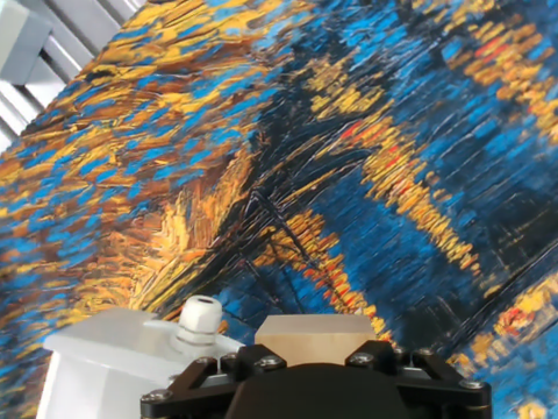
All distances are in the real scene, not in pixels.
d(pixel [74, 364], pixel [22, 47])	12.3 inches.
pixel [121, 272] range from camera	21.7 inches.
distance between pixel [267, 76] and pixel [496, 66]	8.6 inches.
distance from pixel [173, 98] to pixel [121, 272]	7.3 inches.
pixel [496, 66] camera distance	19.2 inches.
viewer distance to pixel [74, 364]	15.1 inches.
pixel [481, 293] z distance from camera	19.5 inches.
